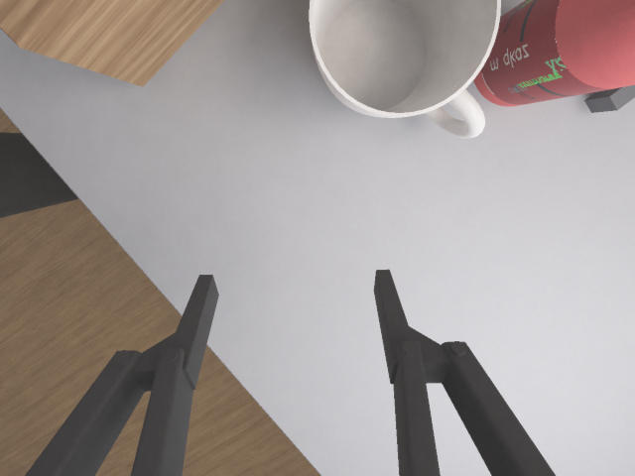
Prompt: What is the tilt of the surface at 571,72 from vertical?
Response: 1°

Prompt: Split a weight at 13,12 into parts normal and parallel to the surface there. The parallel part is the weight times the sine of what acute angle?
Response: 0°

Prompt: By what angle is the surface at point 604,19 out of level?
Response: 61°

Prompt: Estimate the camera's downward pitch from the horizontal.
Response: 75°

